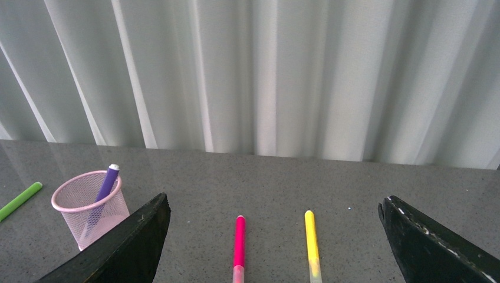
Q: For a person standing where the camera is and facing the same way, which hand, left or right, is nearer to the cup?
A: left
Q: Which vertical edge of the picture, left or right, is nearest to the cup?
A: left
